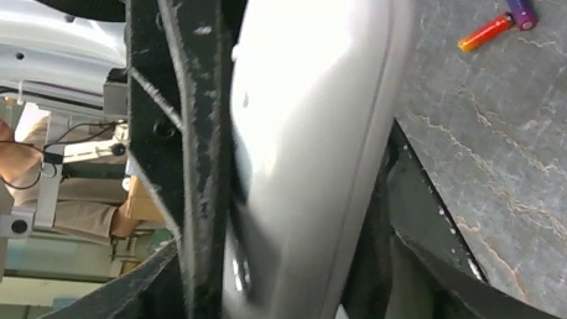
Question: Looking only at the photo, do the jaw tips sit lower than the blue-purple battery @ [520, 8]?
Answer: yes

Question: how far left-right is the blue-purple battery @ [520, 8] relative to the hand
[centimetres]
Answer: right 14.5 cm

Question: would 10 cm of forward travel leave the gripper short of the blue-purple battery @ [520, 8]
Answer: yes

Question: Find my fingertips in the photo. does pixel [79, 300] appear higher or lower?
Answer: lower

